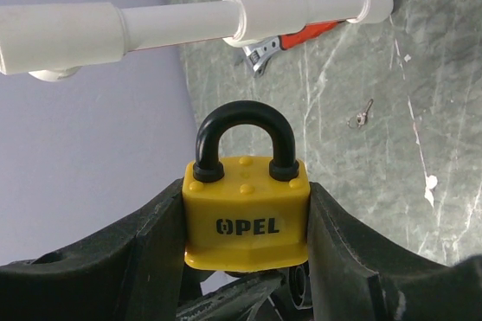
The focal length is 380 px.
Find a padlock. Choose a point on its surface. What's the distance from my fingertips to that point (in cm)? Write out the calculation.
Where the fingertips would meet: at (248, 188), depth ~ 14.9 cm
Padlock: at (247, 190), depth ~ 12.5 cm
Ahead = object depth - fingertip depth = 12.5 - 14.9 = -2.4 cm
Right of the fingertips ~ 0.0 cm
Down from the fingertips ~ -0.2 cm
Straight-line distance = sqrt(ahead**2 + right**2 + down**2) = sqrt((-2.4)**2 + 0.0**2 + (-0.2)**2) = 2.4 cm
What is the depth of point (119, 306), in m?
0.07
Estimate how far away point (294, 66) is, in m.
0.51
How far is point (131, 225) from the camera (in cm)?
9.6
